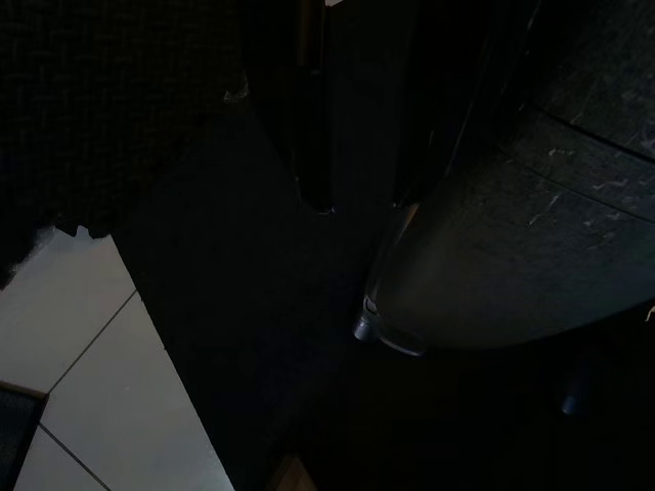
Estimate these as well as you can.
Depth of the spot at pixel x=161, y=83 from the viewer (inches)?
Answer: approx. 21.6 in
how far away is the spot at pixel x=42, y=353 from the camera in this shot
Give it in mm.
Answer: approx. 585 mm
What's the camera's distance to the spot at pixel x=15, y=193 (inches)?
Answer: approx. 20.1 in
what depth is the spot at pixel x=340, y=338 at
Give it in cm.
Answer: approx. 57.1 cm
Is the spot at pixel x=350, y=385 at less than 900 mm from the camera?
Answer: yes
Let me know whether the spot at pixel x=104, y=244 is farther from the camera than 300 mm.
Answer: yes
